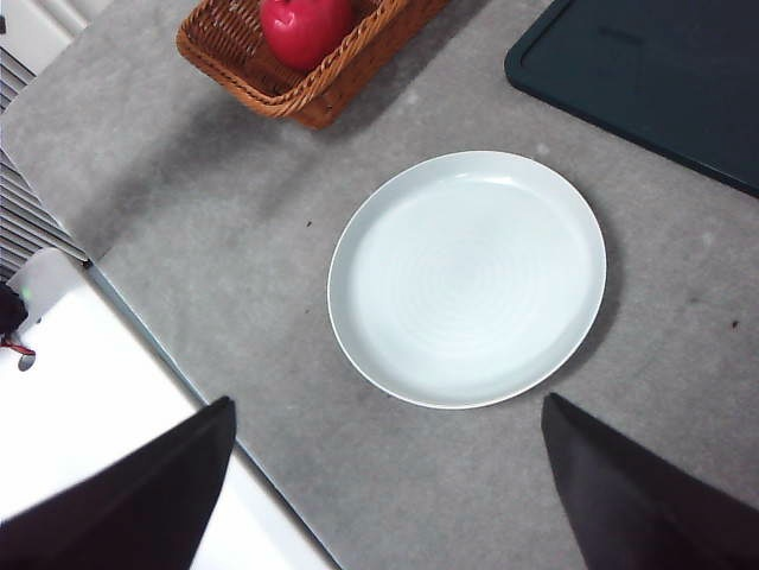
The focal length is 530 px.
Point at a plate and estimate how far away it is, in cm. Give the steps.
Location: (467, 270)
Opposite edges: (329, 279), (604, 279)
Span in the image = 604 - 329 = 275 px
Real span ~ 18.3 cm
Depth = focal length * real span / span in the image = 530 * 18.3 / 275 = 35.3 cm
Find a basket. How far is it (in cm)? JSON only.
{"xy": [219, 36], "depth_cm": 51.8}
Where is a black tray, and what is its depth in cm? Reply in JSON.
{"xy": [662, 71], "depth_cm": 37.6}
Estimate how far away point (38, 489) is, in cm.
42.0
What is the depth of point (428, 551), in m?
0.309
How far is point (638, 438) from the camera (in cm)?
29.6
